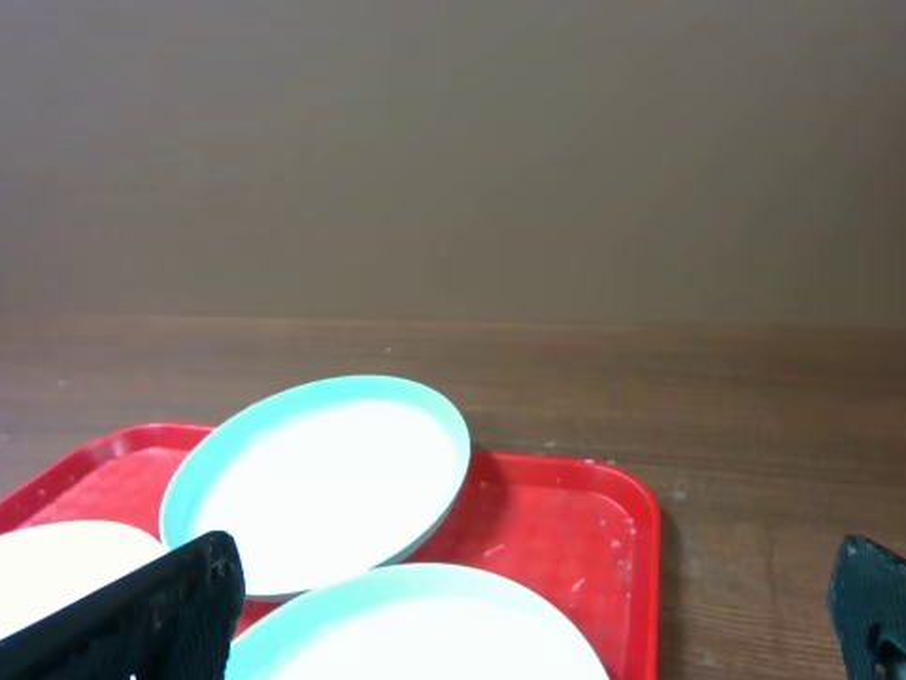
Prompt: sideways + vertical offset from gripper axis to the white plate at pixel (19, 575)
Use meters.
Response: Roughly 0.286 m left and 0.187 m down.

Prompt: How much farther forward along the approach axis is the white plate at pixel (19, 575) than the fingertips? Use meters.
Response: About 0.176 m along the axis.

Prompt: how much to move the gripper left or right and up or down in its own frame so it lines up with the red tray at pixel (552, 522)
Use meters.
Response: Move 0.008 m right and 0.181 m down.

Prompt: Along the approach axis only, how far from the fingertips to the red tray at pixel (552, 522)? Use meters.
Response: About 0.216 m.

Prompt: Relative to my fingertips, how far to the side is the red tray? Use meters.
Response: Roughly 0.008 m right.

